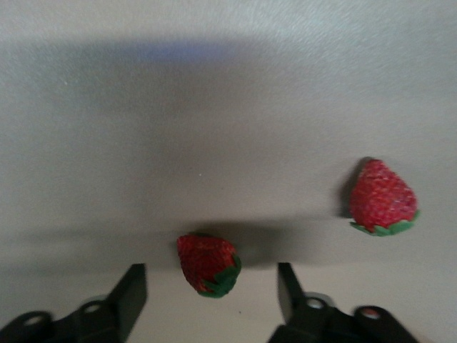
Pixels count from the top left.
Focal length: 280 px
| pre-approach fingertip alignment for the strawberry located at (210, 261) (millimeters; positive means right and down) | [+0, -14] |
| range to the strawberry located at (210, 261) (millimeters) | 148 |
